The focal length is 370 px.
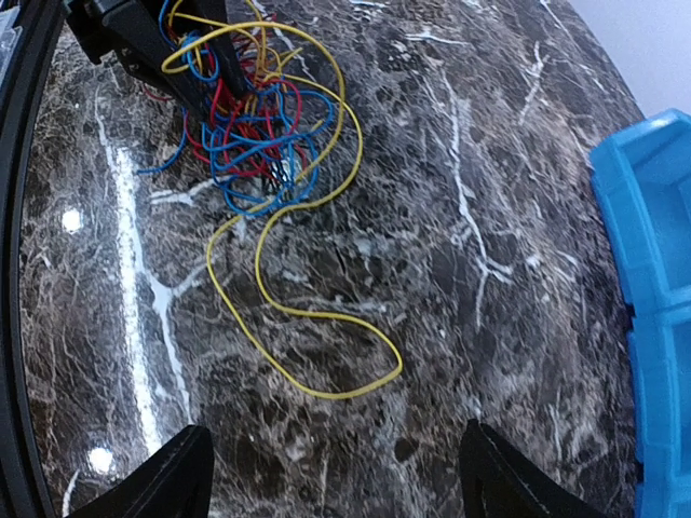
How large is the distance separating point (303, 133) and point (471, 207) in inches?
5.27

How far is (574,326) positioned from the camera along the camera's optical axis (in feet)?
0.827

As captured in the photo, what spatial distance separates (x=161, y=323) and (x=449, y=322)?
0.184 metres

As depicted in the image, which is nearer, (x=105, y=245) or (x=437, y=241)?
(x=105, y=245)

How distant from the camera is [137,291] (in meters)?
0.208

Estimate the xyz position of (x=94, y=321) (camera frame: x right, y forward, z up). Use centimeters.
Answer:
(-15.2, 19.8, -3.8)

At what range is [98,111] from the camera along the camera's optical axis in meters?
0.236

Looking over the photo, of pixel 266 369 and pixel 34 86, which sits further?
pixel 34 86

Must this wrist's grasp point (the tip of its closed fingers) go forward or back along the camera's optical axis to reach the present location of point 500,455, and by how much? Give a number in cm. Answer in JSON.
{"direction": "back", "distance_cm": 2.1}

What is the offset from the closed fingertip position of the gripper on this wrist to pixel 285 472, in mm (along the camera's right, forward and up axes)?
(-30, 100, -74)

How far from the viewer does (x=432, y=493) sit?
0.070 meters

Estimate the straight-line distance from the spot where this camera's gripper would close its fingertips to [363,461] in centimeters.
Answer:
13.1

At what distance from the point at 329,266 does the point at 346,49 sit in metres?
0.197

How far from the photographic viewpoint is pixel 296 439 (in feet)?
0.658

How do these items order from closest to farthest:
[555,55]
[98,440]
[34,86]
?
[98,440] < [34,86] < [555,55]

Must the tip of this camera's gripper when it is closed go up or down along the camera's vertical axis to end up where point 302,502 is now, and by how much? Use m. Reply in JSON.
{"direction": "down", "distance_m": 0.094}

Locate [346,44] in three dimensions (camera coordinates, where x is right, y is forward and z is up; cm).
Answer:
(0.9, 29.0, 19.1)

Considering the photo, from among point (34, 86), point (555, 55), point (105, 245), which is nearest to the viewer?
point (105, 245)

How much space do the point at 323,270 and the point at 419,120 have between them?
0.484 feet

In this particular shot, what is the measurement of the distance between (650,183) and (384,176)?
0.328m

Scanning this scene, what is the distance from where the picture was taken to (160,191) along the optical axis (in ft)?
0.747

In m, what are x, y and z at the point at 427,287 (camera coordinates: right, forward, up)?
(0.061, 0.240, -0.018)

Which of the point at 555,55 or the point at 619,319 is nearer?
the point at 619,319

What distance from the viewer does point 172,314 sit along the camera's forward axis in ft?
0.684

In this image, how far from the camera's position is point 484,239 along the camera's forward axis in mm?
258

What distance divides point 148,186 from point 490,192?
253 mm

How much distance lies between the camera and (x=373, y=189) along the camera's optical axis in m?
0.253
